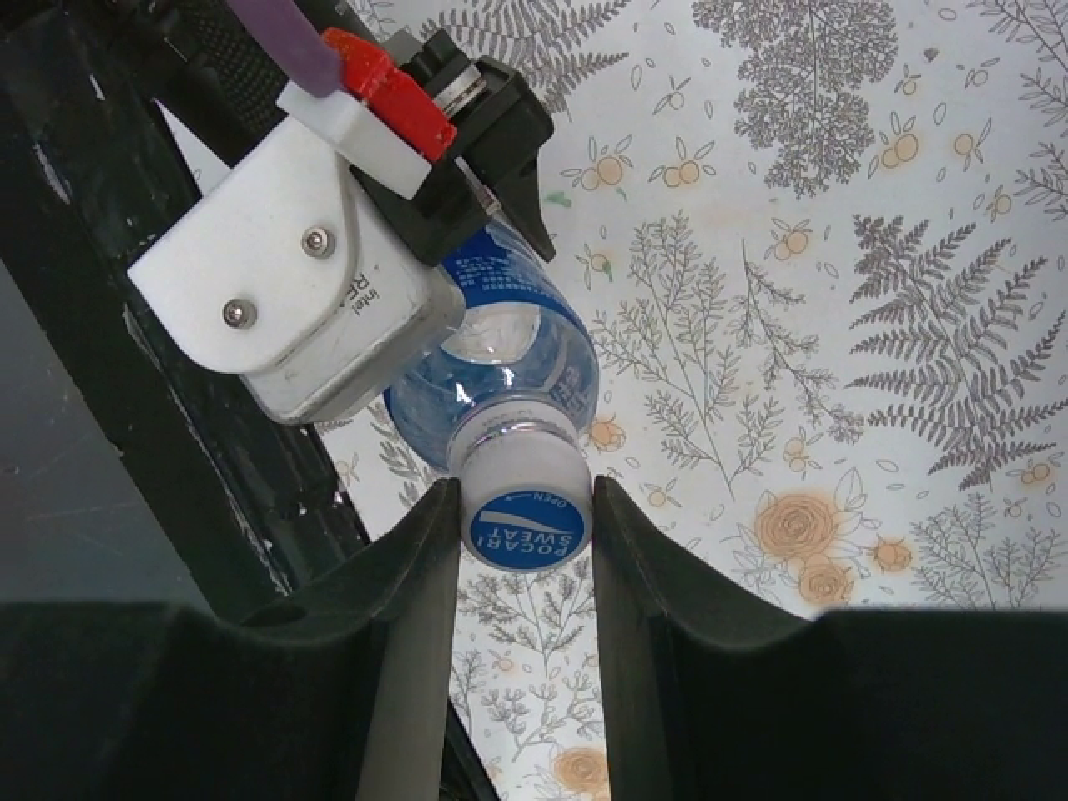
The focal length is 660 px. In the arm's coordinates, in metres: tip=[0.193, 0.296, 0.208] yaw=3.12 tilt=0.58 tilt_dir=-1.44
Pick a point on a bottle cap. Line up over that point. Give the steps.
Bottle cap: pixel (528, 524)
Going straight down, the gripper lands at: (572, 331)
Offset right in the image ≈ 0.002 m
Offset up in the image ≈ 0.001 m
Image right, in the arm's axes = (cos(yaw), sin(yaw)) = (cos(3.12), sin(3.12)) = (-1.000, 0.022)
Image up, in the arm's axes = (-sin(yaw), cos(yaw)) = (-0.022, -1.000)
Move = offset right × image right + offset up × image up = 0.002 × (-1.000, 0.022) + 0.001 × (-0.022, -1.000) = (-0.002, -0.001) m
Target = tip + move = (0.193, 0.296) + (-0.002, -0.001) = (0.191, 0.295) m
Distance to move = √((-0.002)² + (-0.001)²) = 0.002 m
Lined up to begin with (within 0.02 m)? 0.002 < 0.02, so yes
